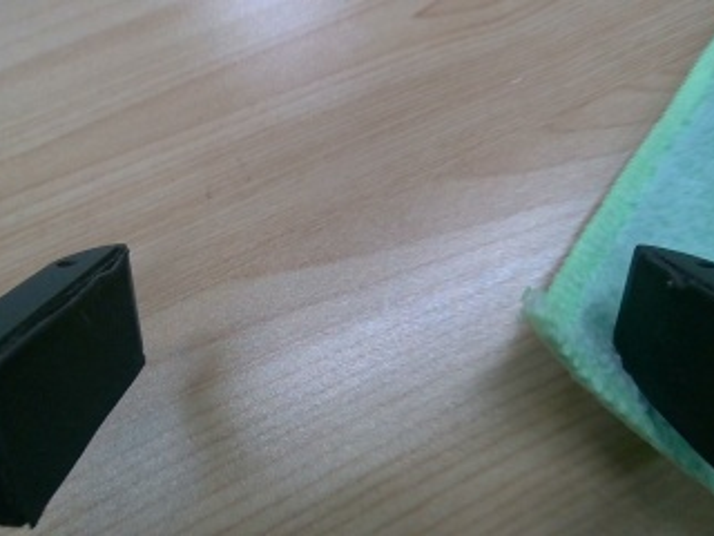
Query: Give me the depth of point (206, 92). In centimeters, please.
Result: 14.0
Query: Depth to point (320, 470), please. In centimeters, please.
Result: 10.0
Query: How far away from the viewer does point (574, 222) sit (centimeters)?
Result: 12.0
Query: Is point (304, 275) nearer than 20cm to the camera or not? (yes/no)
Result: Yes
